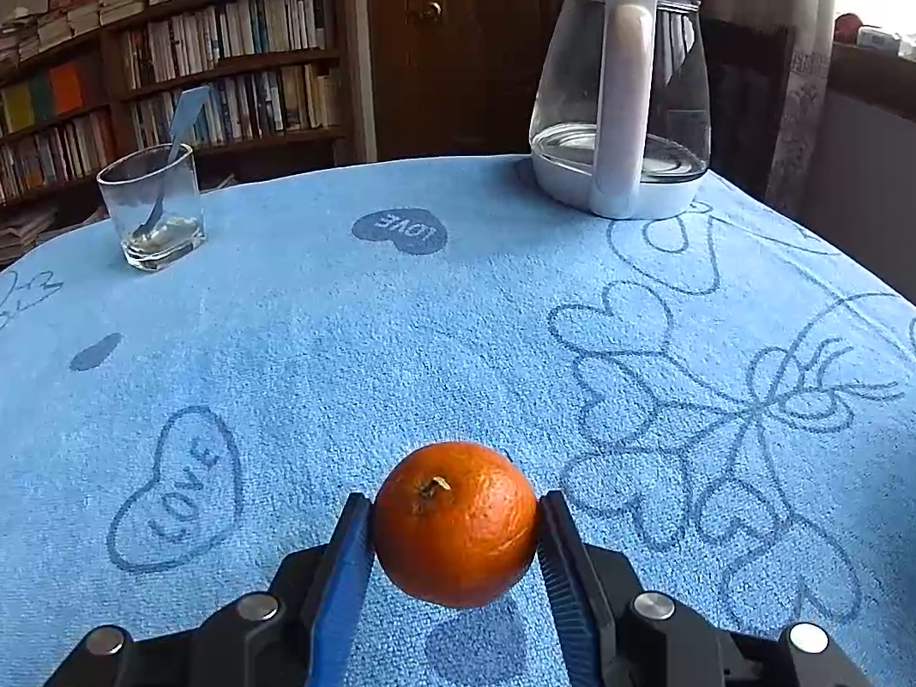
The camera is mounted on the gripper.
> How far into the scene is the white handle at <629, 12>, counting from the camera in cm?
26.0 cm
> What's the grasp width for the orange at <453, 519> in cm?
3.6 cm
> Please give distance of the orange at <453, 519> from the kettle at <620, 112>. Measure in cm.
27.9 cm
